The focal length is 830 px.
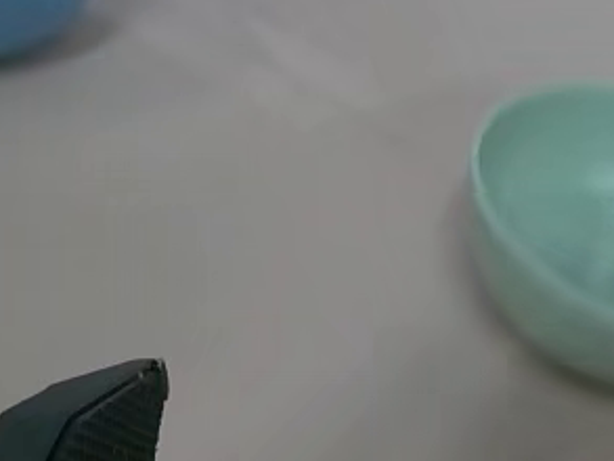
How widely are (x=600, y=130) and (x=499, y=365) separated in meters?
0.11

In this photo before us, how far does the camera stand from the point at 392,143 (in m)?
0.38

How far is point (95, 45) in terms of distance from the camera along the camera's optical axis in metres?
0.40

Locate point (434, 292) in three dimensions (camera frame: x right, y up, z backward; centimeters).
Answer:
(4.9, -2.3, -31.2)

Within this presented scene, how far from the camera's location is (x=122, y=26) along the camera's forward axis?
412 mm

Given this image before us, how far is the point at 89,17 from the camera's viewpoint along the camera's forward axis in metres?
0.41

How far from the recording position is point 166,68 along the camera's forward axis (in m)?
0.39

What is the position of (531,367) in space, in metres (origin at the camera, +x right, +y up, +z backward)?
(0.080, -0.049, -0.291)

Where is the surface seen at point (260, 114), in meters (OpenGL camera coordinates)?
(-0.020, 0.052, -0.378)

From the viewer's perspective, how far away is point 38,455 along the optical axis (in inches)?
2.80

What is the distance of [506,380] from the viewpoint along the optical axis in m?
0.28

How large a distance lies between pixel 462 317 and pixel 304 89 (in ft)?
0.48

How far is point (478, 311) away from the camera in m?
0.31

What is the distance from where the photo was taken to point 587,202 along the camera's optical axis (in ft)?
1.11
